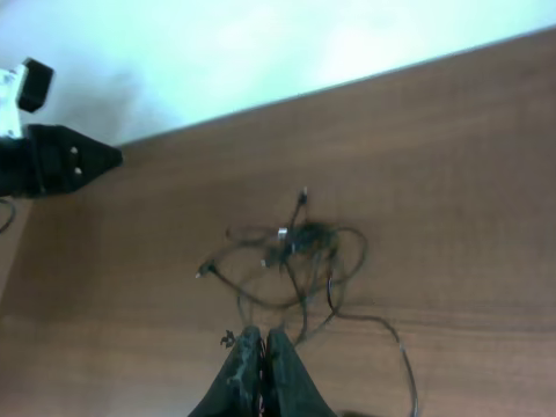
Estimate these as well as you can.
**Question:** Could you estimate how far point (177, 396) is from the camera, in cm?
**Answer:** Roughly 58.3 centimeters.

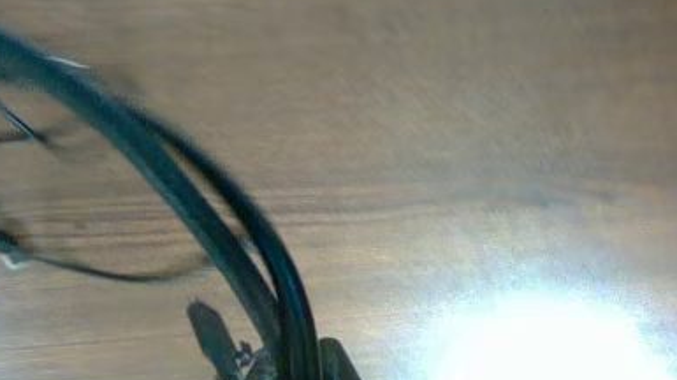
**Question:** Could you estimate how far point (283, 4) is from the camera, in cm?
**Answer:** Roughly 41.9 centimeters.

